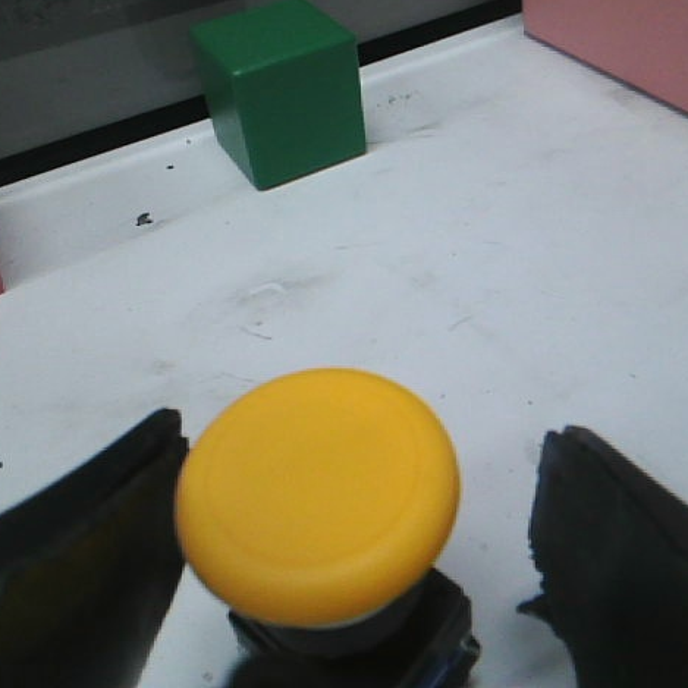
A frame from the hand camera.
Question: I need the width of the button @ 319,496. Use inches.
Answer: 1.4

Question: What's the z-distance of the button @ 319,496 from the camera? Use inches.
Answer: 3.6

